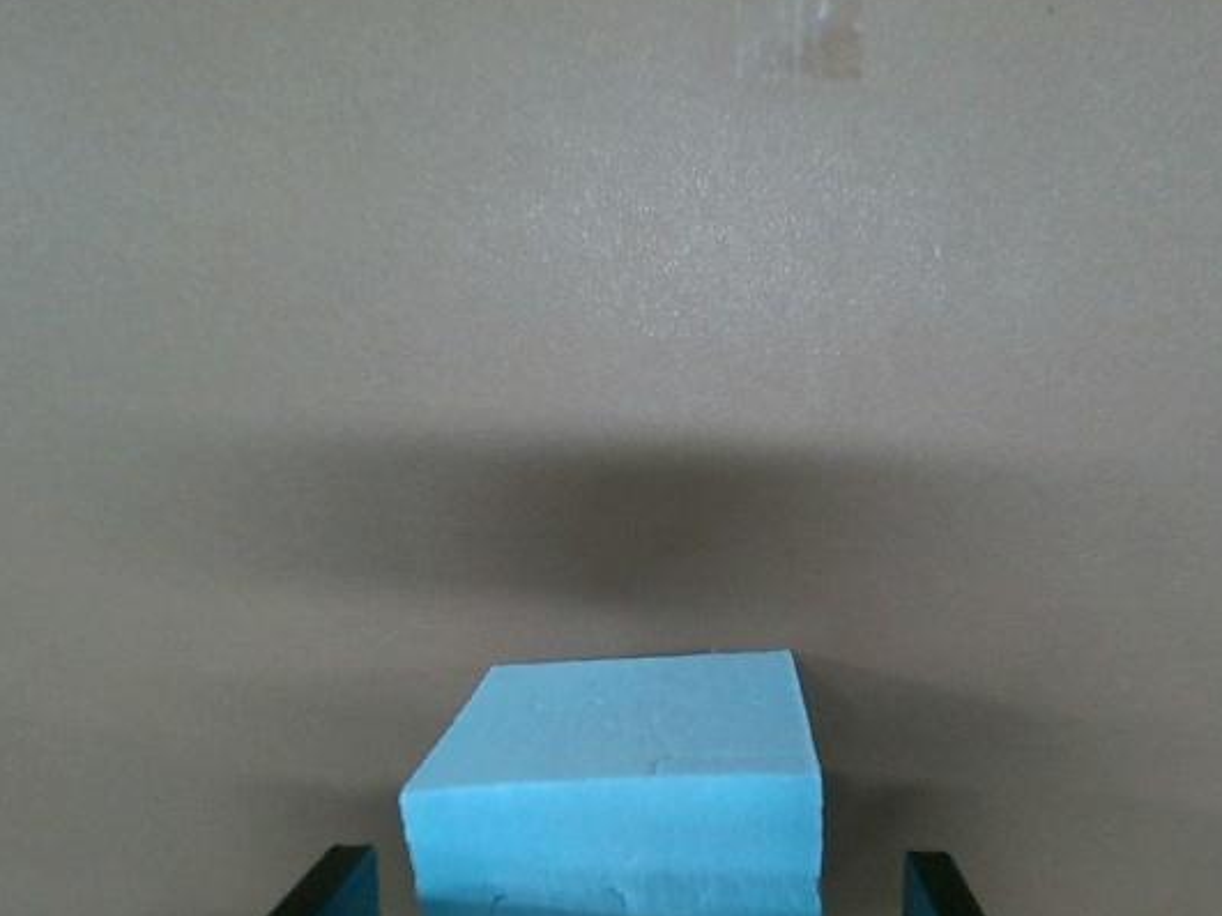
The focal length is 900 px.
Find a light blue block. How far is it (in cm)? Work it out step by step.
Position in the image: (613, 818)
Endpoints: (414, 871), (819, 861)
Span in pixels = √((819 - 414)² + (871 - 861)²) = 405 px
Real span ≈ 5.9 cm
Depth = focal length × real span / span in pixels = 900 × 5.9 / 405 = 13.1 cm
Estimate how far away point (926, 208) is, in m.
0.16
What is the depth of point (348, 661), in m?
0.18
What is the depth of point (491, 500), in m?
0.17
